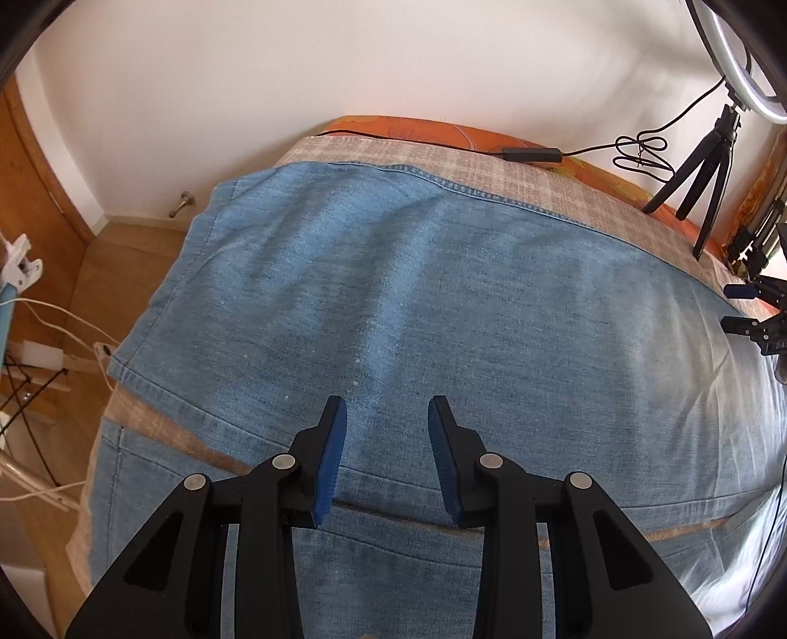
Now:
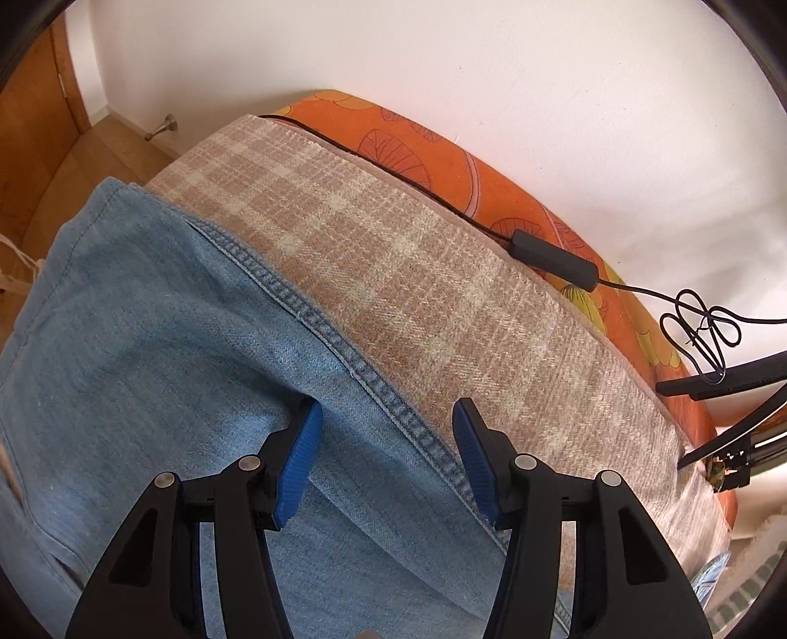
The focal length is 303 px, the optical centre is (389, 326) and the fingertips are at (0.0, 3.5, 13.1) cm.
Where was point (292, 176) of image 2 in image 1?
[365, 154]
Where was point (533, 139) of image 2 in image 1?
[489, 99]
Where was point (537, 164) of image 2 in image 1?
[498, 112]
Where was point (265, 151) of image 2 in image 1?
[337, 149]
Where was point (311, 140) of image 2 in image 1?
[361, 138]
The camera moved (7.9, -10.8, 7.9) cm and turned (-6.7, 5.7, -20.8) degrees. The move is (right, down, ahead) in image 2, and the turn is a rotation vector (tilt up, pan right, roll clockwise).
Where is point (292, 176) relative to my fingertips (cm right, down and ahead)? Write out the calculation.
Same point in image 1: (365, 154)
Lens distortion: too large to triangulate
Depth by eye ≈ 16.1 cm
Right of the camera ≈ -5.9 cm
Down from the camera ≈ -9.1 cm
Offset = (right, down, depth) - fingertips = (-5.9, -9.1, 16.1) - (0.0, 3.5, 13.1) = (-5.9, -12.6, 3.0) cm
Would closing now pinch that exact spot? no
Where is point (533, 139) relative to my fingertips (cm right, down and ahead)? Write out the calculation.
Same point in image 1: (489, 99)
Lens distortion: too large to triangulate
Depth by eye ≈ 18.6 cm
Right of the camera ≈ 11.4 cm
Down from the camera ≈ -14.8 cm
Offset = (right, down, depth) - fingertips = (11.4, -14.8, 18.6) - (0.0, 3.5, 13.1) = (11.4, -18.3, 5.5) cm
Would closing now pinch that exact spot? no
